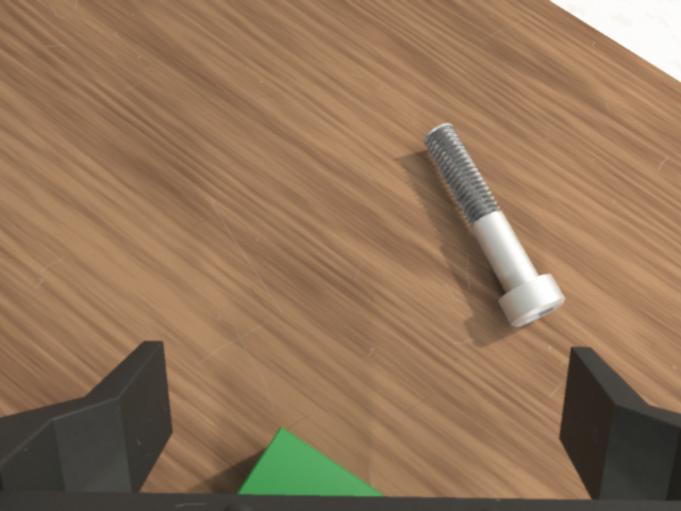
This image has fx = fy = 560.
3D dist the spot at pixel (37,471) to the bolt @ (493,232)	13.8 cm.
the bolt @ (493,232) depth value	18.0 cm.
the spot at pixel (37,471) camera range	9.2 cm.
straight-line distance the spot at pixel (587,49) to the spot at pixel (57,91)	21.3 cm.
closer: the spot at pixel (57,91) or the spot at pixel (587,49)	The spot at pixel (57,91).
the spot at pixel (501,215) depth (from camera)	18.3 cm.
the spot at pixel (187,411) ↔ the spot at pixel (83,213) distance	7.1 cm.
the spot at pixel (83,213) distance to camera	17.9 cm.
